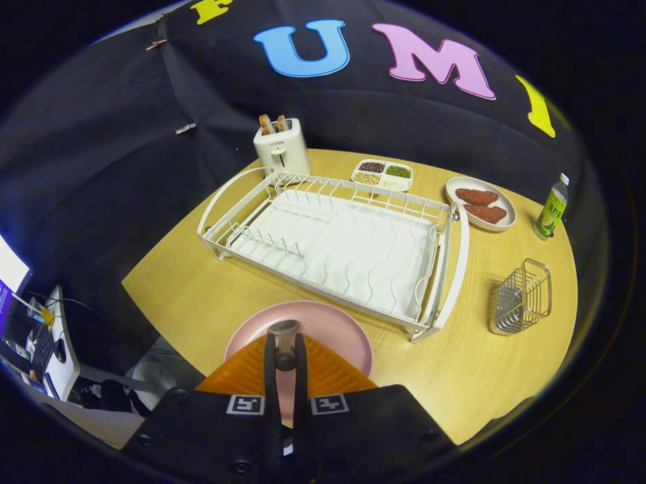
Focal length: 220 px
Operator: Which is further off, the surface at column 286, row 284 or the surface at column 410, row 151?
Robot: surface at column 410, row 151
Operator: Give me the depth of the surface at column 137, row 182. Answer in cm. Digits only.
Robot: 65.6
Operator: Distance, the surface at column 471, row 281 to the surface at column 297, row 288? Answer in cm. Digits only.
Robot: 29.9
